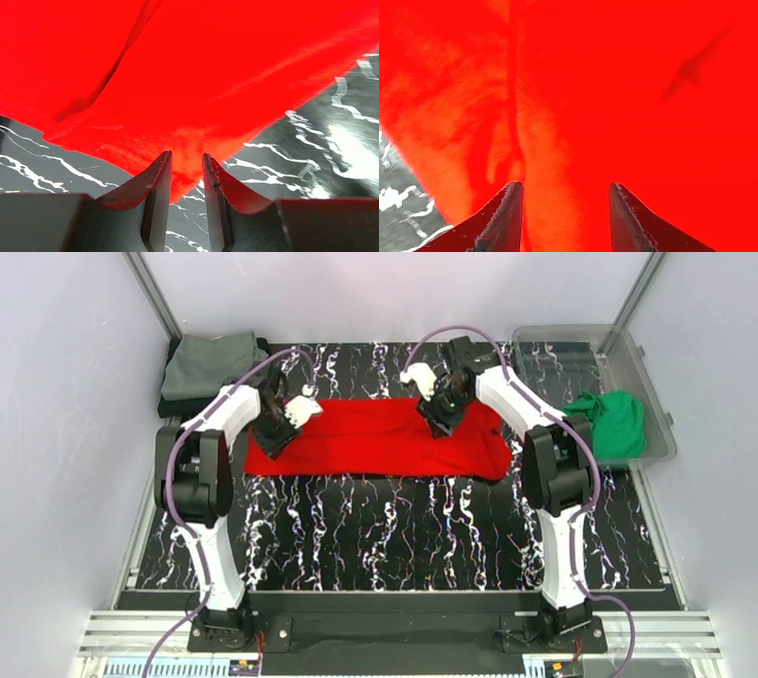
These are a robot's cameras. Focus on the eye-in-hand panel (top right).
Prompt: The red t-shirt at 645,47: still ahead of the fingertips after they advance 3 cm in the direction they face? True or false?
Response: true

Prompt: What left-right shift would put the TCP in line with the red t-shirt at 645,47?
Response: right: 3.8 cm

